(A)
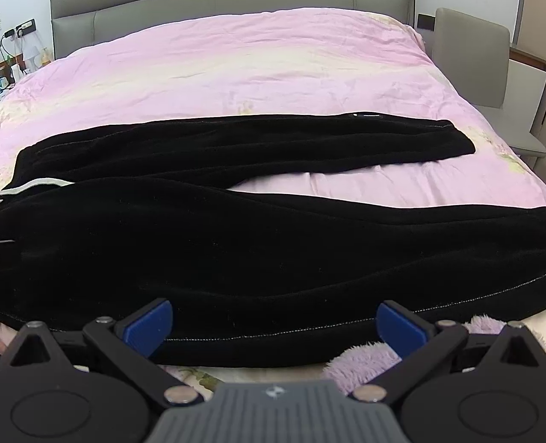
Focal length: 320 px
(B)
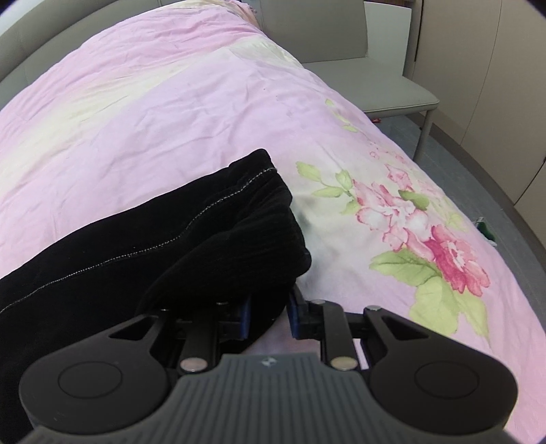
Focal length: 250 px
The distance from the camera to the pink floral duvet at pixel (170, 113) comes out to 28.5 cm.
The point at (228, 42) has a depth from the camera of 51.2 cm.
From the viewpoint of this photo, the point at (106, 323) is 13.8 cm away.
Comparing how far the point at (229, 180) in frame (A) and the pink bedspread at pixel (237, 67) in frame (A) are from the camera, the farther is the pink bedspread at pixel (237, 67) in frame (A).
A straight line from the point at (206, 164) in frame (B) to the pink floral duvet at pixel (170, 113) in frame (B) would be 10.7 cm long.
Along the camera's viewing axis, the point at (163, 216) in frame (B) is 17.7 cm out.
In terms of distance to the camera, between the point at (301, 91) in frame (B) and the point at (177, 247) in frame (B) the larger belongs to the point at (301, 91) in frame (B).
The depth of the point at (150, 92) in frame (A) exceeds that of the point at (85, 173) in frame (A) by 27.8 cm.
